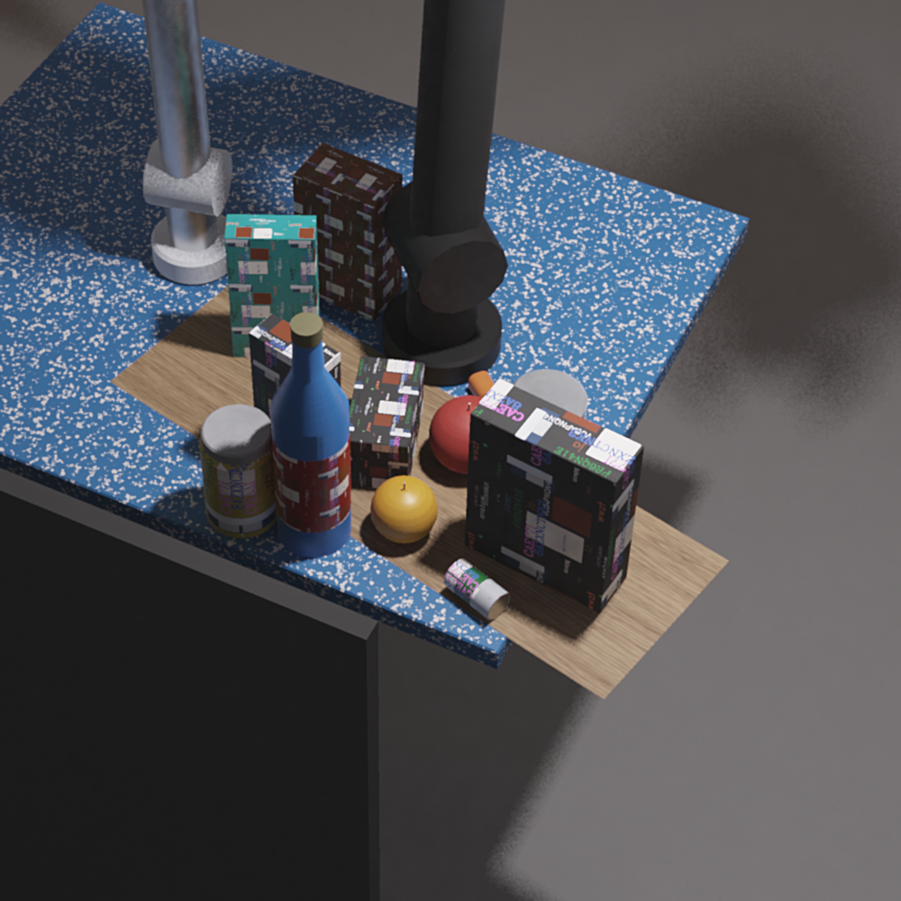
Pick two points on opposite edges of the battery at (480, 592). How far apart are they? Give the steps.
Real size ≈ 6.8 cm
Opposite edges: (449, 568), (503, 610)
Size in the image = √((503 − 449)² + (610 − 568)²) = 68 px
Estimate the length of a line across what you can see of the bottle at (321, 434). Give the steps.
Real size ≈ 7.5 cm
Opposite edges: (272, 436), (349, 434)
Size in the image = √((349 − 272)² + (436 − 434)²) = 77 px
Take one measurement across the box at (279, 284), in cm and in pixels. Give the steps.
Real size ≈ 9.5 cm
Opposite edges: (228, 286), (317, 283)
Size in the image = √((317 − 228)² + (286 − 283)²) = 89 px
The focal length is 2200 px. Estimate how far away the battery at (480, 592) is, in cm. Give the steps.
Distance from the camera = focal length × real size ÷ size in the image = 2200 × 6.8 ÷ 68 = 220.0 cm
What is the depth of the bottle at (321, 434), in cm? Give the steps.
Distance from the camera = focal length × real size ÷ size in the image = 2200 × 7.5 ÷ 77 = 214.3 cm
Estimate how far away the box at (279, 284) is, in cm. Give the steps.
Distance from the camera = focal length × real size ÷ size in the image = 2200 × 9.5 ÷ 89 = 234.8 cm
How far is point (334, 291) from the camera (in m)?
2.457
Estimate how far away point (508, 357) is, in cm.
242.8
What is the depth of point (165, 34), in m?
2.239
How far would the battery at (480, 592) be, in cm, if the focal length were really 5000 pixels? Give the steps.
Distance from the camera = focal length × real size ÷ size in the image = 5000 × 6.8 ÷ 68 = 500.0 cm
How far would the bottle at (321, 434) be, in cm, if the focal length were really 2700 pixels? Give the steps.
Distance from the camera = focal length × real size ÷ size in the image = 2700 × 7.5 ÷ 77 = 263.0 cm
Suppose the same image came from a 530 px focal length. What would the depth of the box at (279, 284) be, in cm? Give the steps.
Distance from the camera = focal length × real size ÷ size in the image = 530 × 9.5 ÷ 89 = 56.6 cm
